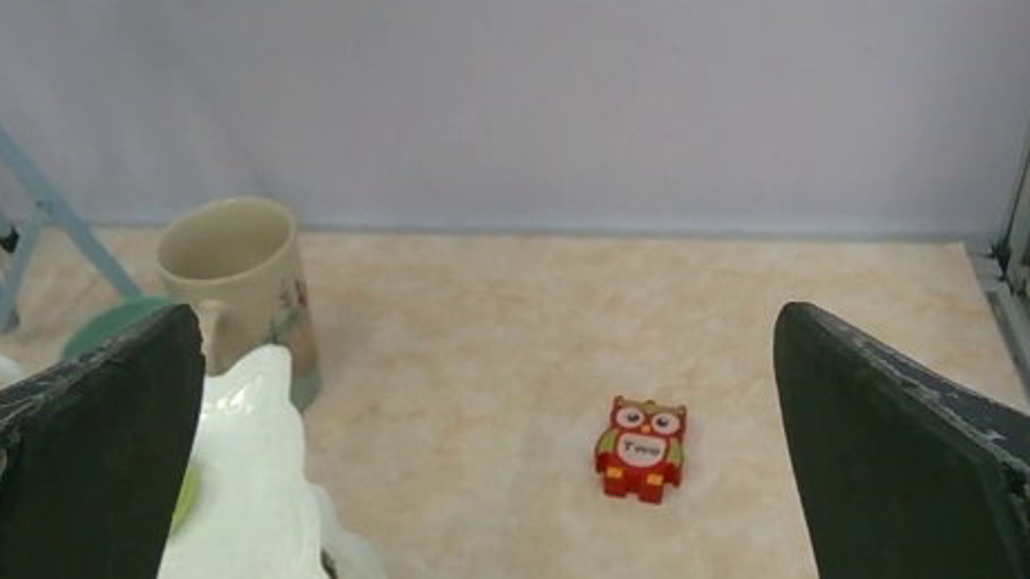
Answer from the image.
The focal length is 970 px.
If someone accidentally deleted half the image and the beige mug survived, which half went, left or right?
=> right
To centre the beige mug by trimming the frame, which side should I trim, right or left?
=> right
